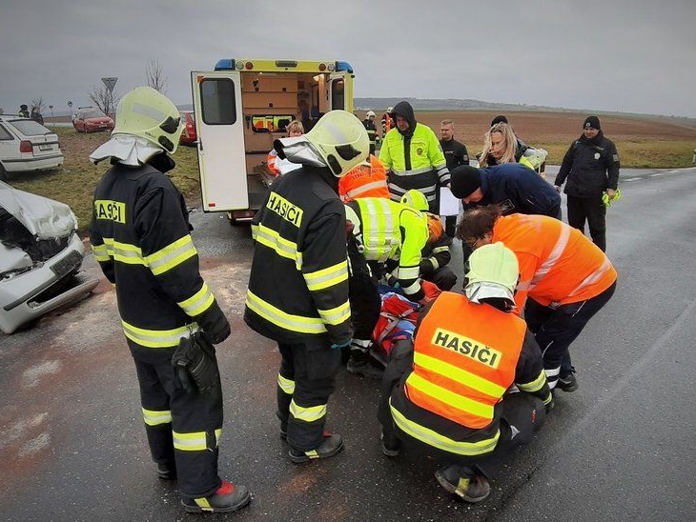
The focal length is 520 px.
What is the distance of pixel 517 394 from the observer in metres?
3.03

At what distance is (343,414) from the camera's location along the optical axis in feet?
12.2

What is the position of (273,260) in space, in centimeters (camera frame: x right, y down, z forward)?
(-41, 0, 288)

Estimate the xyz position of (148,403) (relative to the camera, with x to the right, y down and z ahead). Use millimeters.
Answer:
(-1078, 773, 2813)

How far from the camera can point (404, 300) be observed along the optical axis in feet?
13.9

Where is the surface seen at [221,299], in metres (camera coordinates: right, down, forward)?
(-1.42, 0.44, 5.89)

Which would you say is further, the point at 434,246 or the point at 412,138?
the point at 412,138

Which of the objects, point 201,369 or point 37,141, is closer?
point 201,369

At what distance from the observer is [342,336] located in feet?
9.22

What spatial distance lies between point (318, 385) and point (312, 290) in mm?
645

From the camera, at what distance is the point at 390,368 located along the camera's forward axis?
2.94 meters

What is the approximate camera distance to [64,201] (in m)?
10.6

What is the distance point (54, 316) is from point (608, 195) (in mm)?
6732

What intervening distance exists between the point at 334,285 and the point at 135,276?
968mm

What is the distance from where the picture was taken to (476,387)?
252cm

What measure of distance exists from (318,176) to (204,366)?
3.79 feet

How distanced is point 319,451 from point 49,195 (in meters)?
10.4

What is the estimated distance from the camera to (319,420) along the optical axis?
3114mm

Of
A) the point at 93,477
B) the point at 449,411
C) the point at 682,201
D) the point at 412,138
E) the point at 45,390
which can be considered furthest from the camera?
the point at 682,201

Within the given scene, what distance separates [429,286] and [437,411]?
1.87 meters

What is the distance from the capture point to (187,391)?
8.62 ft

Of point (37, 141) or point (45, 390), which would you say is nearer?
point (45, 390)

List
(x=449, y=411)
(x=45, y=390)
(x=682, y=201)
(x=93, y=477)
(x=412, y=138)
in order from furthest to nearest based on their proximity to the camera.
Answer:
(x=682, y=201)
(x=412, y=138)
(x=45, y=390)
(x=93, y=477)
(x=449, y=411)
